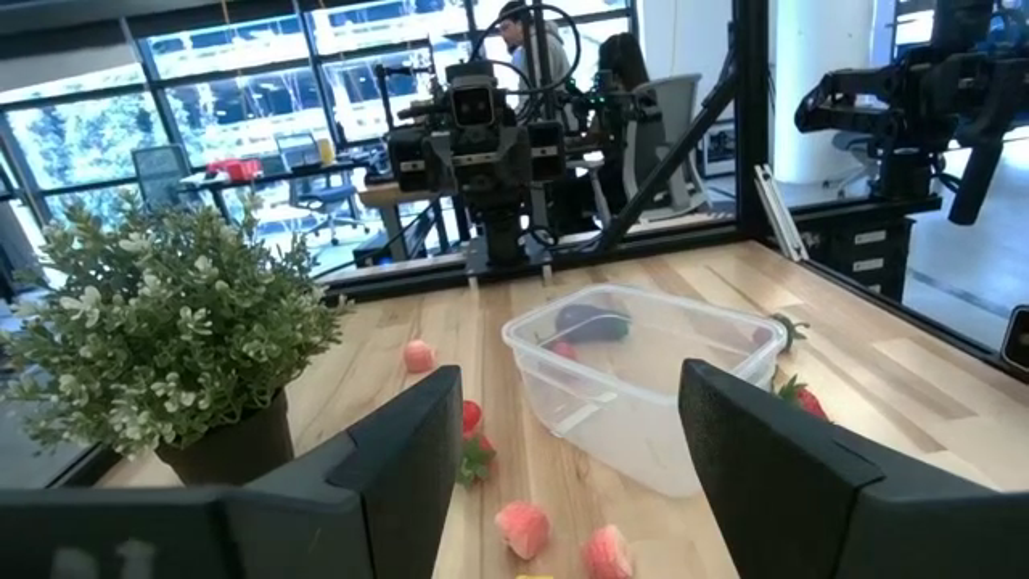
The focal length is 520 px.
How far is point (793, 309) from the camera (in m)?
0.538
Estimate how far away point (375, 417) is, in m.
0.080
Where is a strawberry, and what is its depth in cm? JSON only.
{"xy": [523, 523], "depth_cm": 29.5}
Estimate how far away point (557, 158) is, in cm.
58.0
